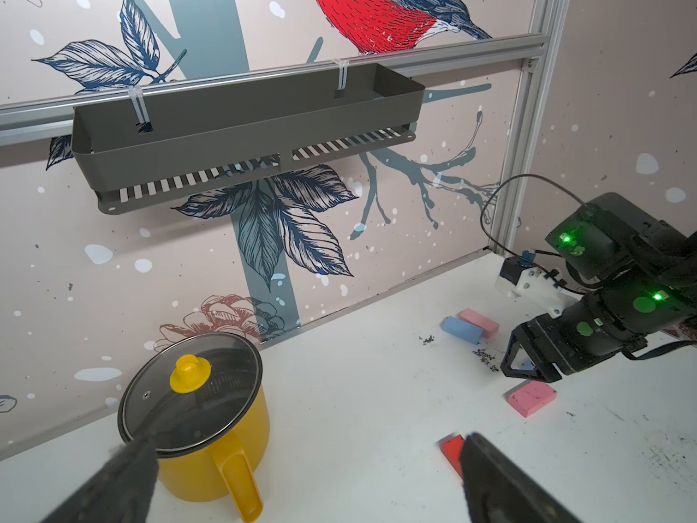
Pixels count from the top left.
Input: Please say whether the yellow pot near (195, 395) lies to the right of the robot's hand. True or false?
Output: False.
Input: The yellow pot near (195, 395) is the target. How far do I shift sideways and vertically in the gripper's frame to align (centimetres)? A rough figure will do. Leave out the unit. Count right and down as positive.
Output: -13, 20
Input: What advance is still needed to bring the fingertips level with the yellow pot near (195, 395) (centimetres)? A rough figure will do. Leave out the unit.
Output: 20
